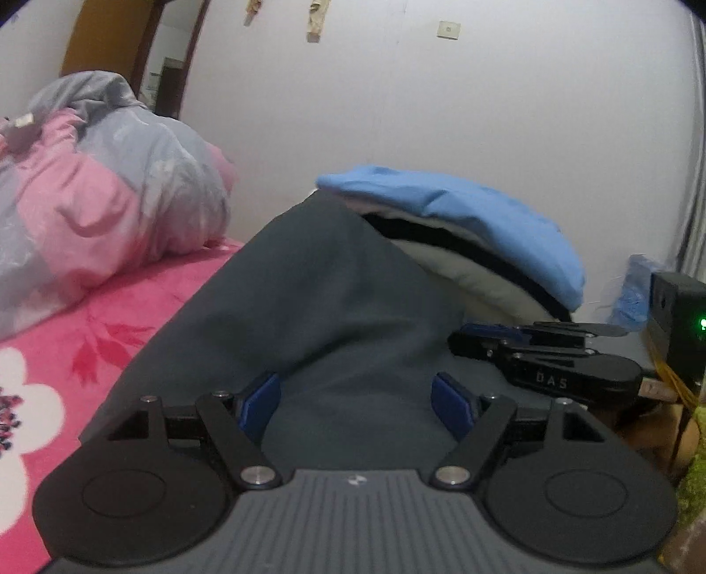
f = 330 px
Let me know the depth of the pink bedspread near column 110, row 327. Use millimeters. Maybe 336mm.
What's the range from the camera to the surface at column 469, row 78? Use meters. Close to 1.066m.
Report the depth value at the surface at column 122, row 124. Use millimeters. 459mm from the camera.
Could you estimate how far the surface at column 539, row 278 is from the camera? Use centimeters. Approximately 25.5cm.
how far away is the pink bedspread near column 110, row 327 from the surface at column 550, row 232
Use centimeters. Close to 52.0cm.
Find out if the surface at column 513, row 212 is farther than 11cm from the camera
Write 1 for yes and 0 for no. 1
